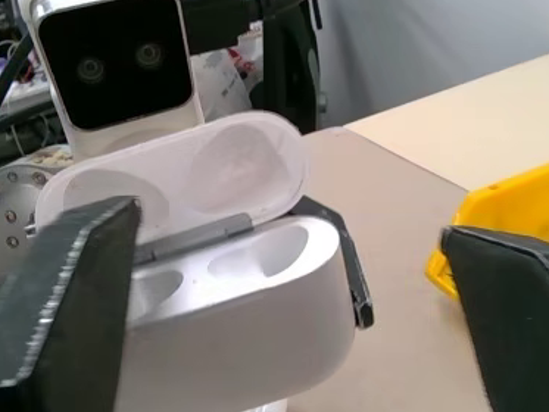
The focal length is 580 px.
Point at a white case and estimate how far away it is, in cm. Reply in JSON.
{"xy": [242, 320], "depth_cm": 10.8}
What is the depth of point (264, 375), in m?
0.11
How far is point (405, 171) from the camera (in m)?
0.61
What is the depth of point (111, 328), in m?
0.08
